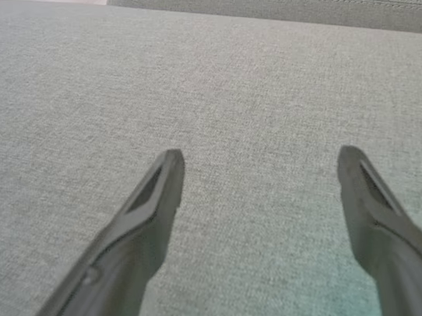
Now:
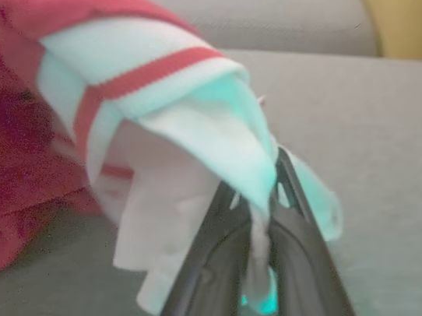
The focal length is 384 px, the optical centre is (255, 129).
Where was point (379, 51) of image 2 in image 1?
out of view
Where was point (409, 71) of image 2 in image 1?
out of view
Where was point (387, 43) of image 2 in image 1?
out of view
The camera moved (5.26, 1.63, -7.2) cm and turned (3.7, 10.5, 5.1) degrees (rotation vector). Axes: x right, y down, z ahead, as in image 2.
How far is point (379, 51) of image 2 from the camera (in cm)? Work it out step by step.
Same point in image 1: out of view, so can't triangulate
Depth ≈ 58.5 cm
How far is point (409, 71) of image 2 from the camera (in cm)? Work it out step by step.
Same point in image 1: out of view, so can't triangulate
Depth ≈ 34.1 cm
